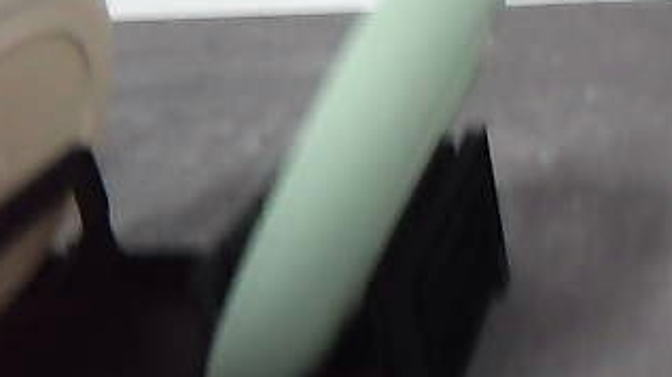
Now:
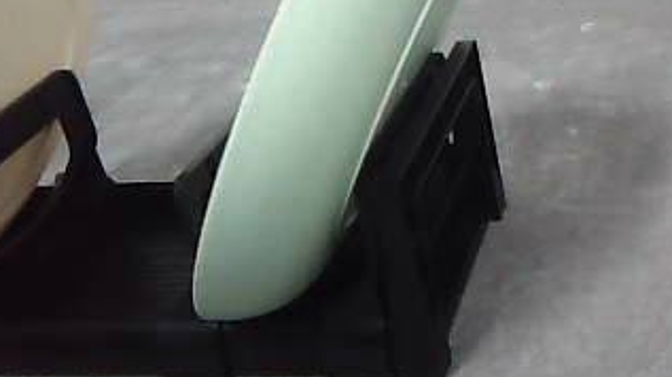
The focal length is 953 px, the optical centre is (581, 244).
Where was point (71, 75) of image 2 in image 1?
[88, 152]
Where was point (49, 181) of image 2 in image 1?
[61, 251]
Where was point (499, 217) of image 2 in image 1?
[503, 296]
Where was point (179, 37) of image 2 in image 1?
[190, 94]
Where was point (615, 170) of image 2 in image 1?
[618, 246]
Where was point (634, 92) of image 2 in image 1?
[638, 165]
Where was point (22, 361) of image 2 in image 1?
out of view
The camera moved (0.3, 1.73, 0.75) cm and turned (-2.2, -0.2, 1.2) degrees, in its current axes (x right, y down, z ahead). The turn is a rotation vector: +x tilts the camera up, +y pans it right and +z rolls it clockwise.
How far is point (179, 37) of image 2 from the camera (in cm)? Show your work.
In image 1: (190, 94)
Lens distortion: small
With the camera's turn undone = (190, 94) rotated by (2.2, 0.2, -1.2) degrees = (188, 65)
Parallax in y = 65 - 37 = 28 px
Pixels from centre = 65 - 244 = -179 px
Depth = (focal length × move down - pixels from centre × move ahead) / parallax = (953 × 1.73 - (-179) × 0.75) / 28 = (1648.69 - (-134.25)) / 28 = 1782.94 / 28 = 63.7 cm
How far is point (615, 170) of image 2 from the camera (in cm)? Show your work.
In image 1: (618, 246)
Lens distortion: small
With the camera's turn undone = (618, 246) rotated by (2.2, 0.2, -1.2) degrees = (621, 209)
Parallax in y = 209 - 170 = 39 px
Pixels from centre = 209 - 244 = -35 px
Depth = (focal length × move down - pixels from centre × move ahead) / parallax = (953 × 1.73 - (-35) × 0.75) / 39 = (1648.69 - (-26.25)) / 39 = 1674.94 / 39 = 42.9 cm
